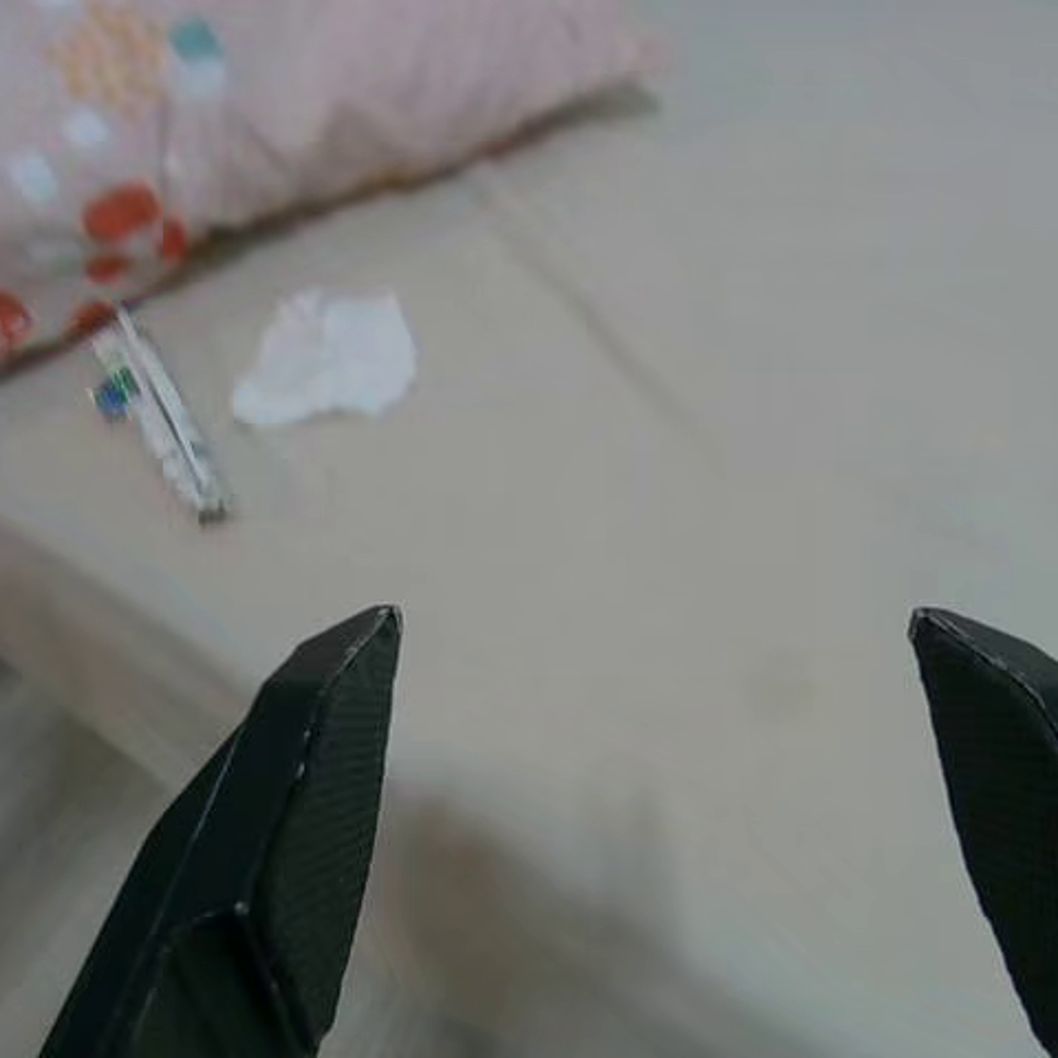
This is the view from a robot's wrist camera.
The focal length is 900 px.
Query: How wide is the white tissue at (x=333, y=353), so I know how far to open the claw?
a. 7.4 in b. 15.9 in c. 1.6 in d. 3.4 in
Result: d
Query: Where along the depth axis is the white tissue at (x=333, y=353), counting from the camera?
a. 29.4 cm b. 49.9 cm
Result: b
